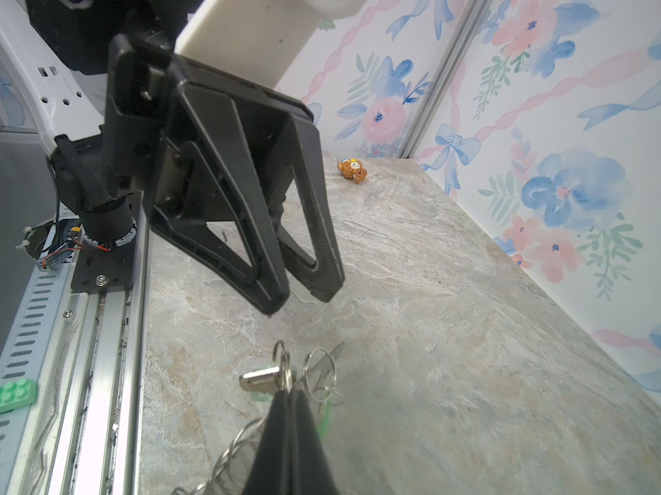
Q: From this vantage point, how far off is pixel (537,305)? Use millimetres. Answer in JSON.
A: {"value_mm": 586}
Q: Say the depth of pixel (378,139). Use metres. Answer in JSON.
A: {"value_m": 0.871}
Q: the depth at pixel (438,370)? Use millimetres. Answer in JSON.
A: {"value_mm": 415}
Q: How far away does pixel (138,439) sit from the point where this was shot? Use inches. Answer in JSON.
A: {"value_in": 9.8}
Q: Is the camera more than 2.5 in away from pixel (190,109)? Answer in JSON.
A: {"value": true}
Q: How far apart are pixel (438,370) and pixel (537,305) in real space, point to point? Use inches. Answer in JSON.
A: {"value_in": 11.7}
